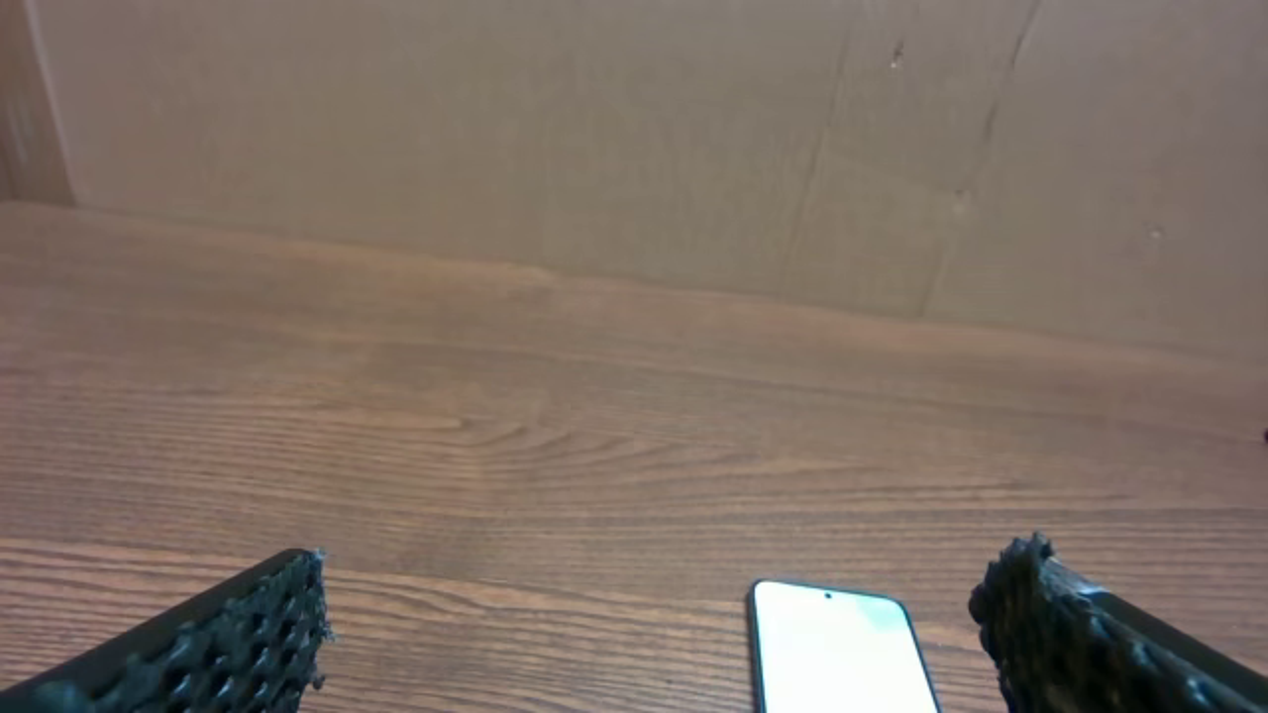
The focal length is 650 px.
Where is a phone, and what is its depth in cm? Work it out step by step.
Position in the image: (839, 662)
Edges: (753, 646), (918, 646)
Apparent size = 918 - 753 = 165 px
True size ≈ 7.7 cm
Distance = focal length * true size / apparent size = 650 * 7.7 / 165 = 30.3 cm
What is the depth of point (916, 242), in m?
0.614
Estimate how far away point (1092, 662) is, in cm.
7.5
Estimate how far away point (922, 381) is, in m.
0.522
